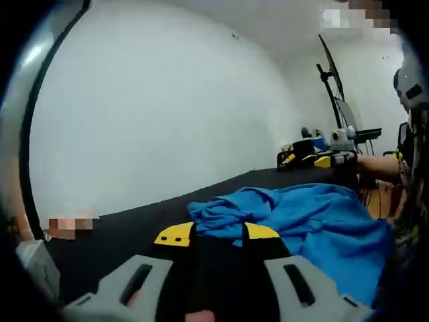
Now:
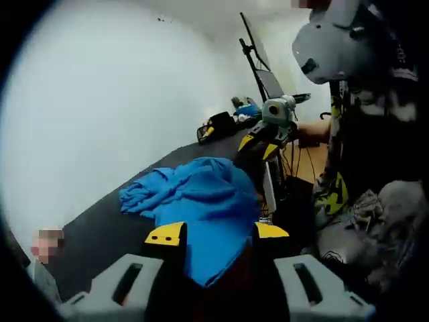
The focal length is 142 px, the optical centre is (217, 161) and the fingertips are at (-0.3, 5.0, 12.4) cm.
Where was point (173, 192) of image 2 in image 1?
[302, 221]
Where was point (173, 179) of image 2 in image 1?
[288, 204]
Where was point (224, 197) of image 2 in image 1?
[369, 230]
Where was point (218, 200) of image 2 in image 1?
[365, 233]
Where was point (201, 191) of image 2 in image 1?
[348, 222]
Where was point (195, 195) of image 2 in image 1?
[341, 227]
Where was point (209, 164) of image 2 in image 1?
[335, 192]
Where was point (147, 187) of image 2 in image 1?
[241, 208]
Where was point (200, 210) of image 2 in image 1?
[348, 244]
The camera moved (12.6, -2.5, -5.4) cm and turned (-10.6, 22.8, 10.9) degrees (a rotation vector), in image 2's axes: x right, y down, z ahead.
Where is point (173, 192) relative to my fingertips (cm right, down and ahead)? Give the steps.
Match in image 1: (302, 221)
Lens distortion: too large to triangulate
Estimated depth ~ 23.6 cm
Right of the camera ~ -7.8 cm
Down from the camera ~ 5.4 cm
From the fingertips = (right, down, depth) - fingertips = (-7.8, 5.4, 23.6) - (-0.3, 5.0, 12.4) = (-7.5, 0.4, 11.2) cm
If I closed now, would that point be between the fingertips? no
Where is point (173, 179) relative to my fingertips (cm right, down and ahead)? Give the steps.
Match in image 1: (288, 204)
Lens distortion: too large to triangulate
Estimated depth ~ 29.4 cm
Right of the camera ~ -9.5 cm
Down from the camera ~ 3.9 cm
From the fingertips = (right, down, depth) - fingertips = (-9.5, 3.9, 29.4) - (-0.3, 5.0, 12.4) = (-9.2, -1.1, 17.0) cm
If I closed now, would that point be between the fingertips? no
